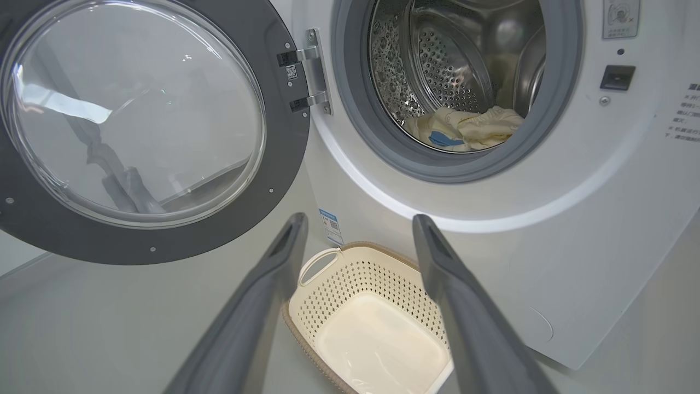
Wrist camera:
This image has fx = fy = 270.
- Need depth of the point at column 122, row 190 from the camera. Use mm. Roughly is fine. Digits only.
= 320
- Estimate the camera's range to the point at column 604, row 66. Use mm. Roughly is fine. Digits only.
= 217
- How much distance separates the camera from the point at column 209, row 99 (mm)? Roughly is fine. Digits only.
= 338
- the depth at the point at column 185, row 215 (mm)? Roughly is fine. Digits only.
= 374
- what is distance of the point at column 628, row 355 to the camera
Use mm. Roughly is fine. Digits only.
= 415
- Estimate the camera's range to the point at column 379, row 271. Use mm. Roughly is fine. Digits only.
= 529
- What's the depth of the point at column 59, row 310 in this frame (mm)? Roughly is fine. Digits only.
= 639
